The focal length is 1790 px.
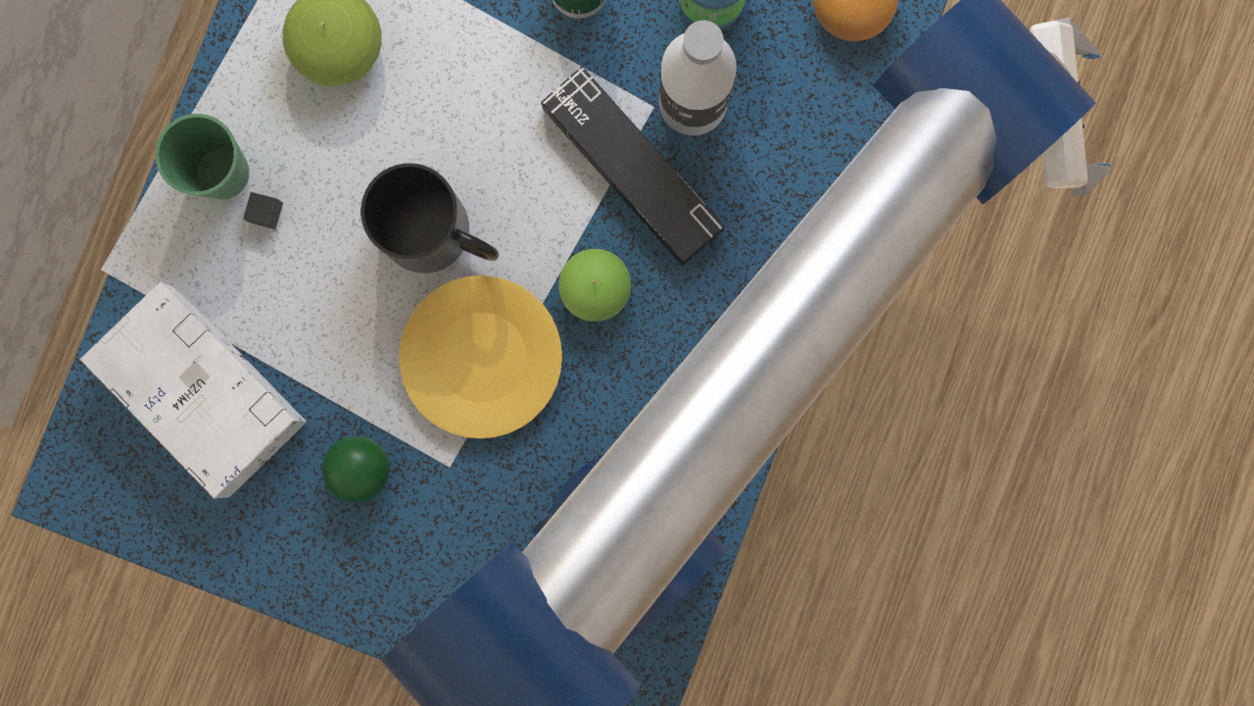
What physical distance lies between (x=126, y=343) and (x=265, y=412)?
0.131m

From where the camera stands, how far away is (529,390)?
60.86 inches

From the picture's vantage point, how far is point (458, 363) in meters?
1.554

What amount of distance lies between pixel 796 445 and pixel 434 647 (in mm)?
1311

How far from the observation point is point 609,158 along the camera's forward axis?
1533 millimetres

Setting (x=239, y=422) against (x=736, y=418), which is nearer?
(x=736, y=418)

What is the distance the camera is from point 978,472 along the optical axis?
230.7 cm

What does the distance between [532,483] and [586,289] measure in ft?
0.588

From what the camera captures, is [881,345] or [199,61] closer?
[199,61]

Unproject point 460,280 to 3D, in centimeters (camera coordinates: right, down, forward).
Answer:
(-14.3, -6.2, 154.6)

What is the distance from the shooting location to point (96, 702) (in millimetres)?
2293

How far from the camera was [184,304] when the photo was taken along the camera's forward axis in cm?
151.7

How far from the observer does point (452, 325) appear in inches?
61.26

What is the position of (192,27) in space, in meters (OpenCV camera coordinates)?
(-0.569, -0.425, 2.345)

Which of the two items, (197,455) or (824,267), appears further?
(197,455)

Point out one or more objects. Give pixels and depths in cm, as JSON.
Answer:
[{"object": "box", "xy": [632, 166], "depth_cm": 153.3}, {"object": "plate", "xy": [480, 357], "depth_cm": 155.4}]

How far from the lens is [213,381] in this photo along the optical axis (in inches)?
59.00

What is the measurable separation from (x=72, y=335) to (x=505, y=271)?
97.5 centimetres
